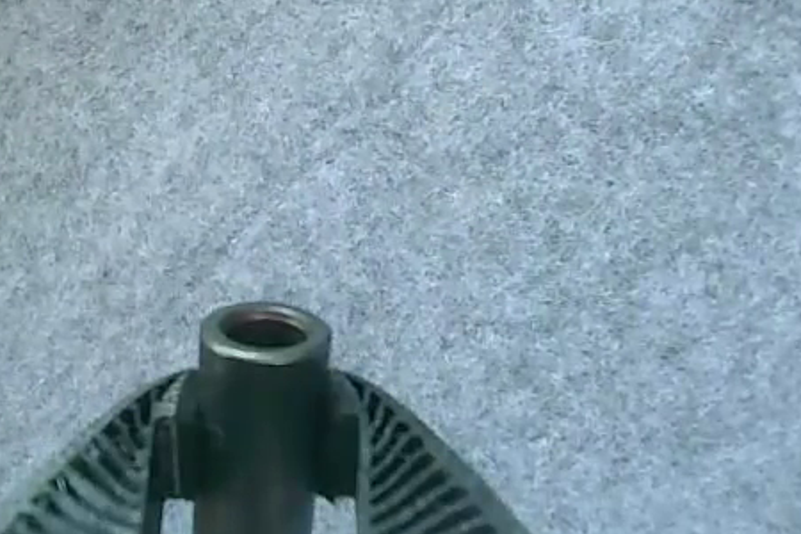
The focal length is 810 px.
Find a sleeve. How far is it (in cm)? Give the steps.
Pixel: (255, 483)
Edge pixels: (175, 434), (329, 438)
Size in the image = sqrt((329 - 175)**2 + (438 - 434)**2) = 154 px
Physical size ~ 2.3 cm
Distance from the camera = focal length * physical size / size in the image = 810 * 2.3 / 154 = 12.1 cm
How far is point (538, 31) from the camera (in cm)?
20.1
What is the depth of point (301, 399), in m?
0.117
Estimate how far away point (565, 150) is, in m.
0.189
